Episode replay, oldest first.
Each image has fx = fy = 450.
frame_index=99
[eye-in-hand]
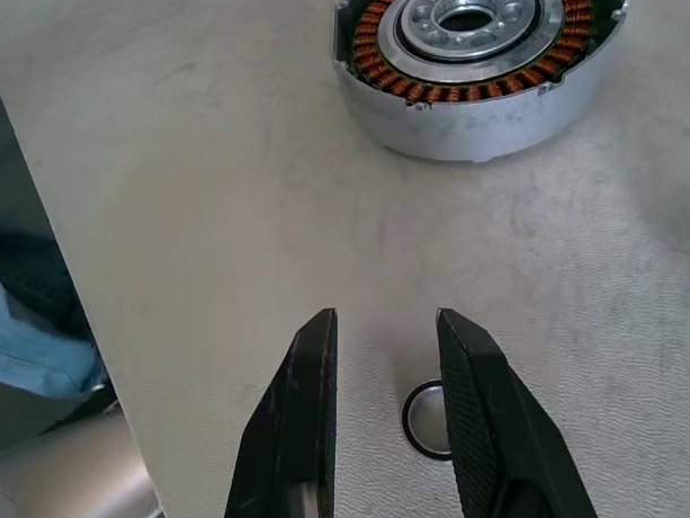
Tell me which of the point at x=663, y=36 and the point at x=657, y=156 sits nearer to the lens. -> The point at x=657, y=156 sits closer.
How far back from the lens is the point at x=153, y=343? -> Roughly 14.3 cm.
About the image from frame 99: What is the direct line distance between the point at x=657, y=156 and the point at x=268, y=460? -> I'd say 14.2 cm.
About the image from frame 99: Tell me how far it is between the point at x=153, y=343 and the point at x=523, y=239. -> Roughly 12.0 cm in a straight line.
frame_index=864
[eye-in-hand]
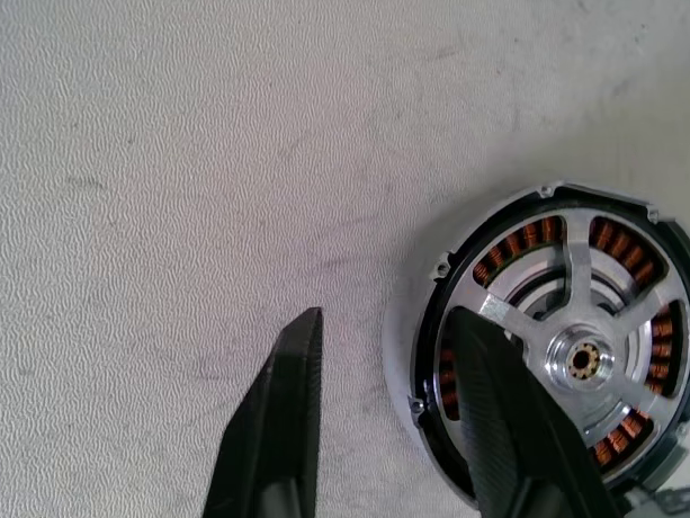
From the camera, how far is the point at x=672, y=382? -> I'd say 12.3 cm.
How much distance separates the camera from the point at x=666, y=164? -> Somewhere near 17.4 cm.
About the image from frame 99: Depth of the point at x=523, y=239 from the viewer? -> Close to 13.2 cm.
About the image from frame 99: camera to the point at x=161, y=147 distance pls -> 18.7 cm from the camera.
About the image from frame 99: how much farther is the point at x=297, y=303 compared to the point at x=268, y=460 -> The point at x=297, y=303 sits 7.6 cm further back.
